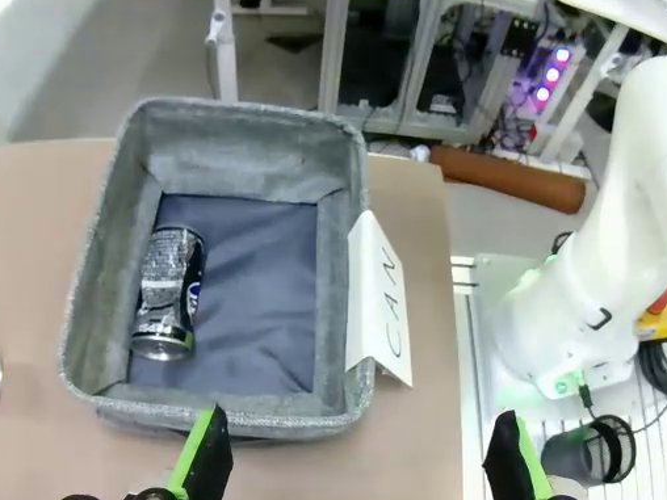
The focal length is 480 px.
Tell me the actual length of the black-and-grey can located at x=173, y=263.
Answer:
About 11.8 cm, I think.
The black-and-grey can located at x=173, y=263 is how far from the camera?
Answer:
Close to 38.6 cm.
